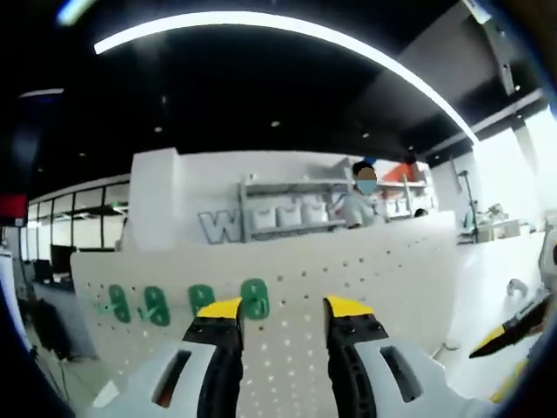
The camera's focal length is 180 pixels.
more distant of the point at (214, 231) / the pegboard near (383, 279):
point at (214, 231)
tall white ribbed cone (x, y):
No tall white ribbed cone in this image
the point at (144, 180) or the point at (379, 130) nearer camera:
point at (144, 180)
